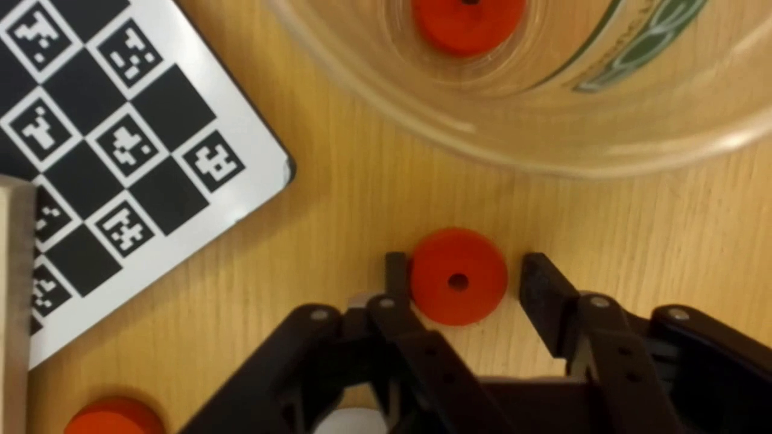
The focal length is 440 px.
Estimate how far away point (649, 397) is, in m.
0.081
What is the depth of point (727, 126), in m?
0.161
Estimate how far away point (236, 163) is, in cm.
14.1
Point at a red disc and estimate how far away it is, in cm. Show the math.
Location: (459, 255)
Endpoints: (458, 227), (458, 325)
Size in pixels = 325 - 227 = 98 px
Physical size ≈ 3.7 cm
Distance from the camera = focal length · physical size / size in pixels = 440 · 3.7 / 98 = 16.6 cm
